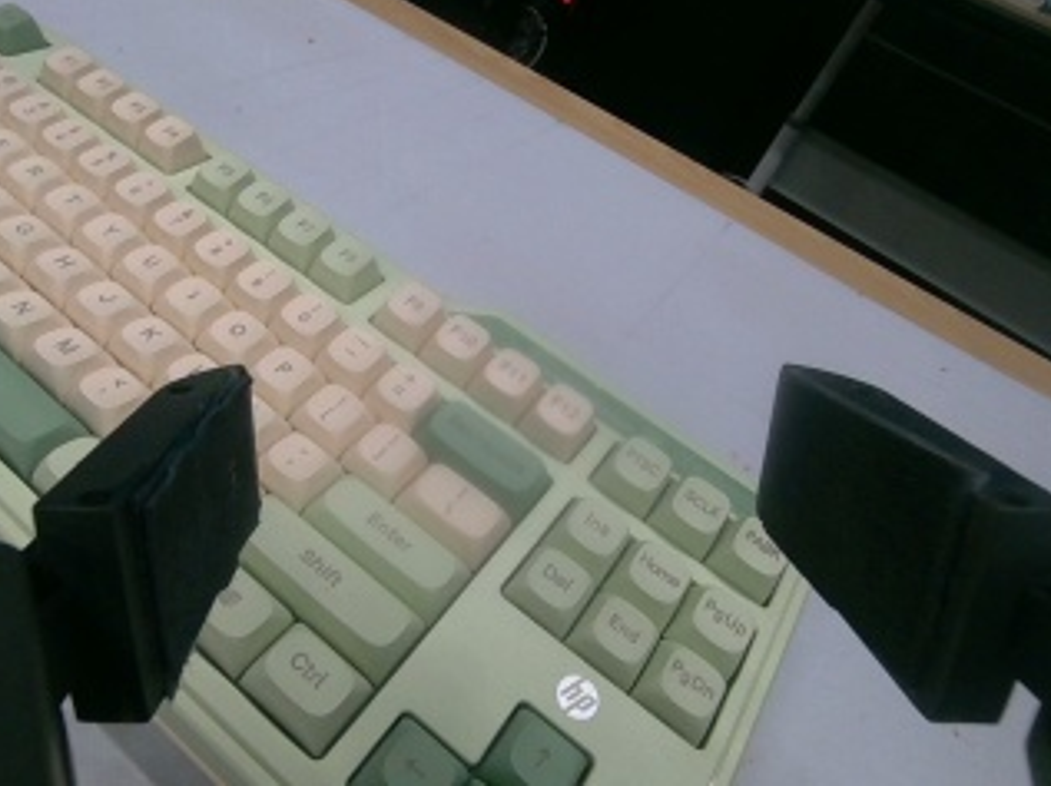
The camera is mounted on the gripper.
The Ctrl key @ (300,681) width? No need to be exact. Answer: The Ctrl key @ (300,681) is approximately 2 centimeters in width.
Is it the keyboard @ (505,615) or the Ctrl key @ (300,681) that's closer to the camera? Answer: Depth-wise, of the keyboard @ (505,615) and the Ctrl key @ (300,681), the nearer is the Ctrl key.
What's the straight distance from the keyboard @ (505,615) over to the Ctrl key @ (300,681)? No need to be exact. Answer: The vector from the keyboard @ (505,615) to the Ctrl key @ (300,681) has a length of 5 centimeters.
